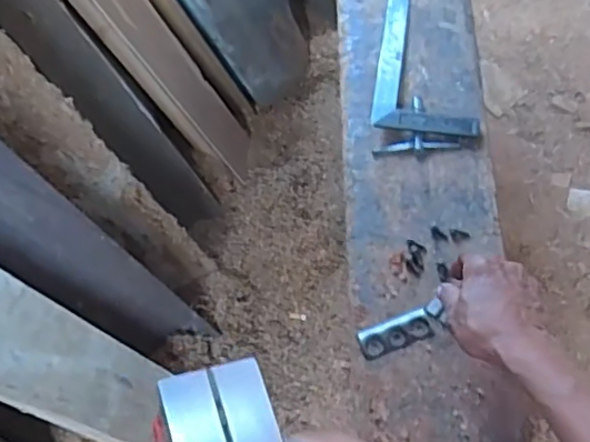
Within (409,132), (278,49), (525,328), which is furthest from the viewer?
(278,49)

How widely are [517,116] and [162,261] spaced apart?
87.1 centimetres

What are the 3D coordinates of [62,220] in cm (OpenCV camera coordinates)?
(-30.5, 0.0, 85.7)

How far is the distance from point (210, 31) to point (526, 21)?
0.780 metres

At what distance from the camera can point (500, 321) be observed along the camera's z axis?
51.2 cm

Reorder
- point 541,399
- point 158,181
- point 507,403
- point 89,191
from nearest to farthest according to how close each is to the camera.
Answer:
point 541,399
point 507,403
point 89,191
point 158,181

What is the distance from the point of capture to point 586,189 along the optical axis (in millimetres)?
1348

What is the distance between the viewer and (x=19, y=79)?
2.781 feet

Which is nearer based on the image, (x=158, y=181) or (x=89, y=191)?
(x=89, y=191)

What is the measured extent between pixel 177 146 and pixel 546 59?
89.8 centimetres

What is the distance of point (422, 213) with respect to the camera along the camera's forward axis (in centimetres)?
72.3

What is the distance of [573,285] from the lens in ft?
4.203

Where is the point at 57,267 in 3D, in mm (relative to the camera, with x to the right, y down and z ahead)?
(-320, 63, 878)

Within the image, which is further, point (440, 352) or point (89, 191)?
point (89, 191)

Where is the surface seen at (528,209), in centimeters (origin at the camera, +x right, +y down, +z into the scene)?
(51.2, -2.5, 133.9)

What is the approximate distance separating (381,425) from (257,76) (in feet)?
3.067

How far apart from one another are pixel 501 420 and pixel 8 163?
639 millimetres

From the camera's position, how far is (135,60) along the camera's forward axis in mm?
1107

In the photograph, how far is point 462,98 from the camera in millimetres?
782

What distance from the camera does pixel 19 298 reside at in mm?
800

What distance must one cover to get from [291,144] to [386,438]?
86.6cm

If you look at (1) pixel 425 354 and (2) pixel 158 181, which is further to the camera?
(2) pixel 158 181

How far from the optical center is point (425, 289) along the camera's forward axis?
0.688 meters
